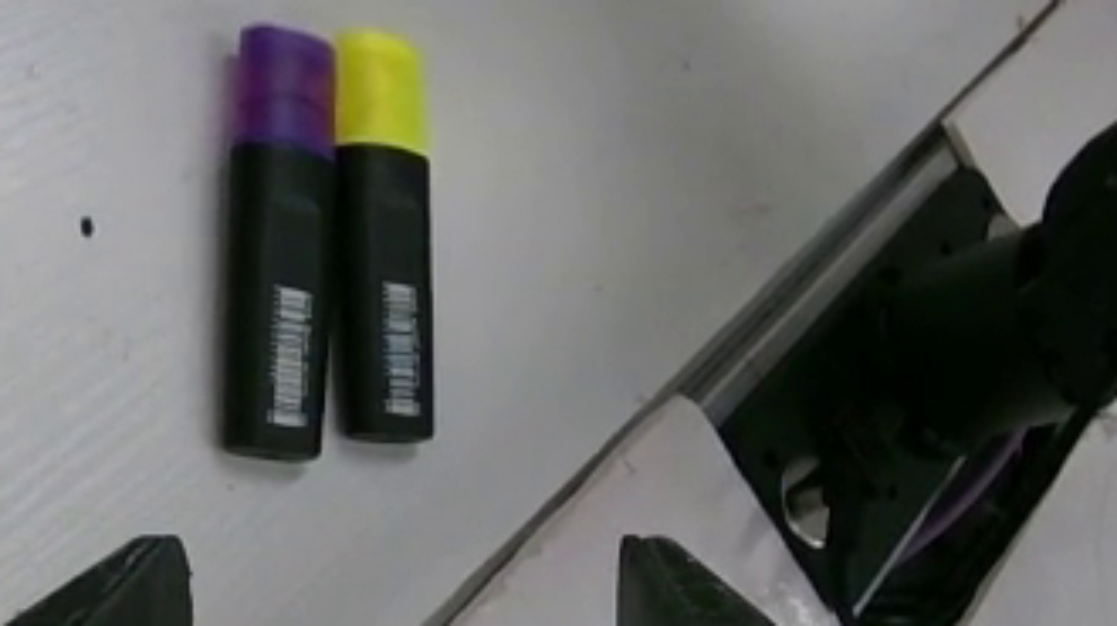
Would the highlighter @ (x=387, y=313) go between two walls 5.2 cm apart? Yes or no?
yes

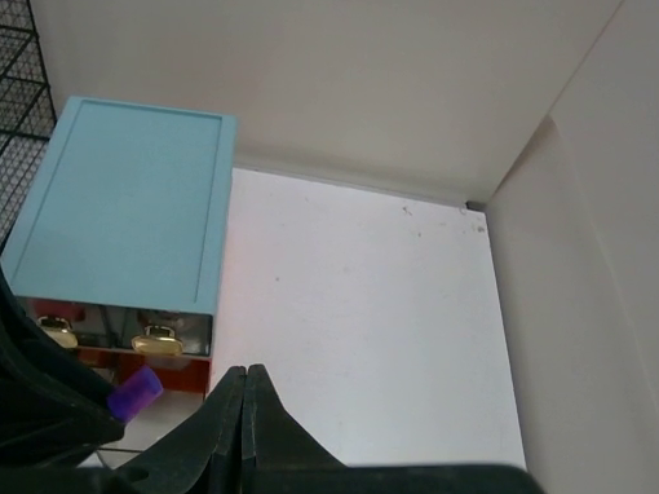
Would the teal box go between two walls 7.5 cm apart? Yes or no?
no

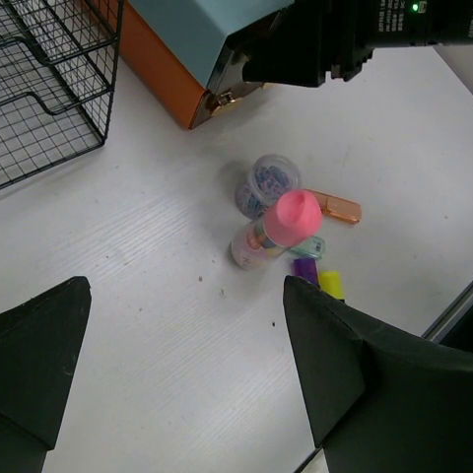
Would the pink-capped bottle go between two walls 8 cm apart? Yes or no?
yes

